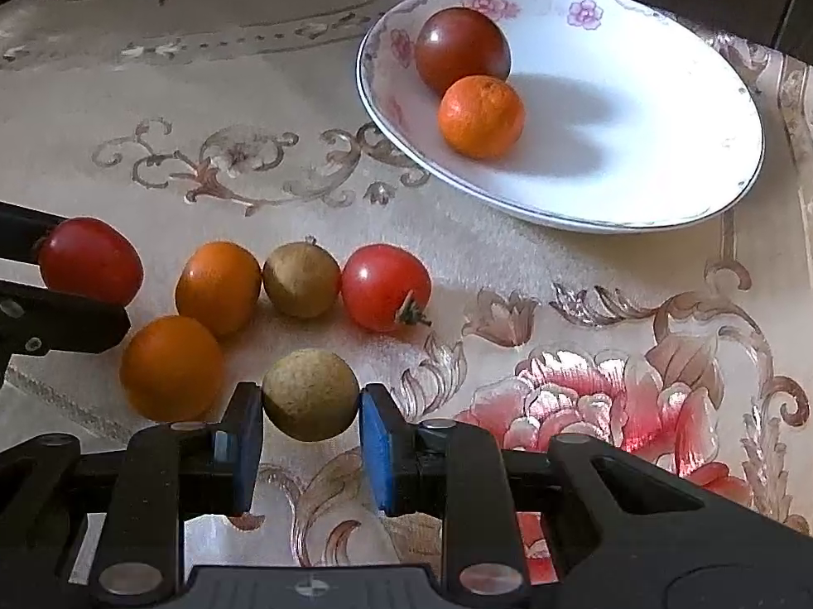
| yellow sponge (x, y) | No yellow sponge in this image |
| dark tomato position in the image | (462, 50) |
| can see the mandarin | Y |
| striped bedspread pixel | Striped bedspread not visible |
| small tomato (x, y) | (384, 288) |
